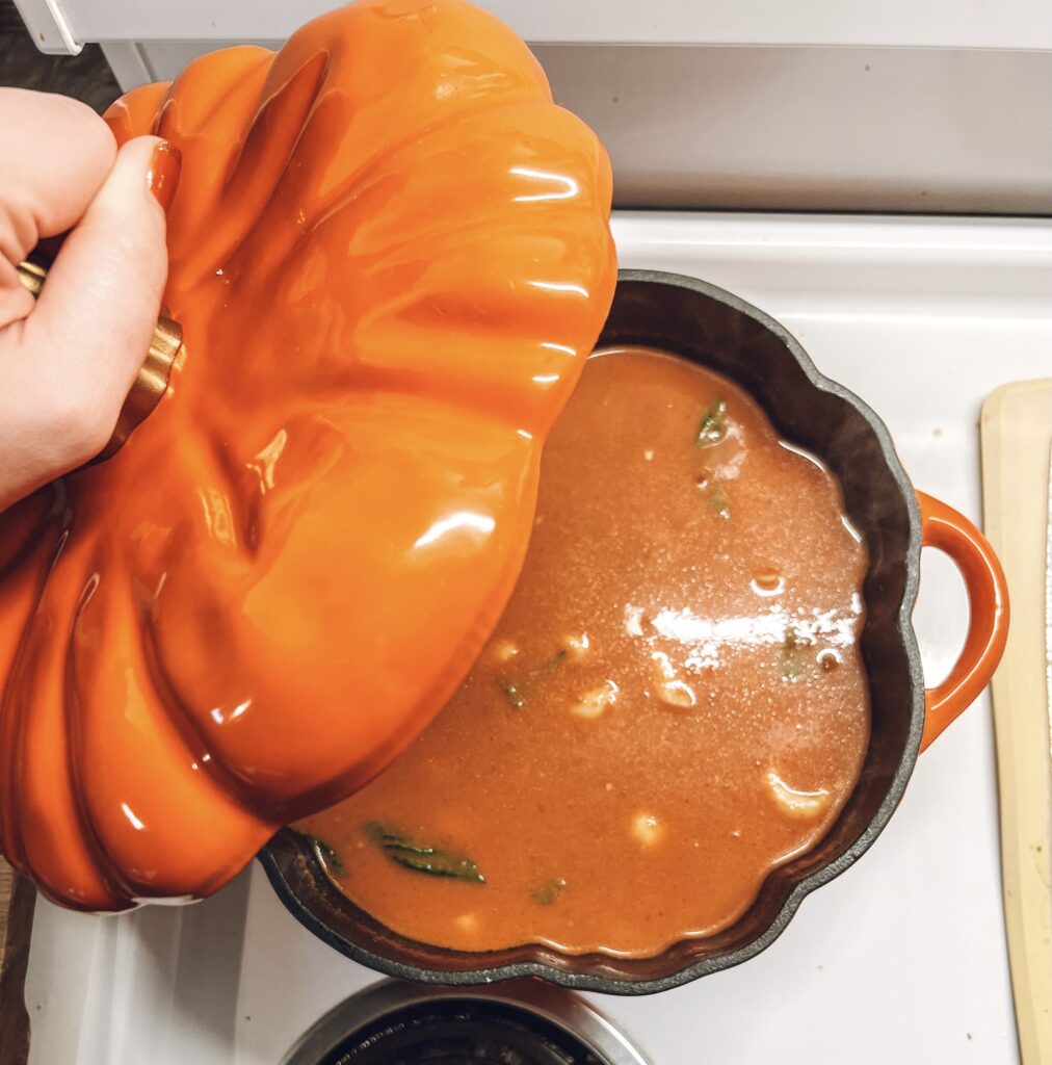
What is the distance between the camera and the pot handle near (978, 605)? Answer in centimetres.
50.1 cm

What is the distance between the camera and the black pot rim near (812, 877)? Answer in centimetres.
47.0 cm

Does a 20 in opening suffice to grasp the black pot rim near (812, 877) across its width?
Yes

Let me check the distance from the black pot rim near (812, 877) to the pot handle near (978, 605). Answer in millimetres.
113 mm

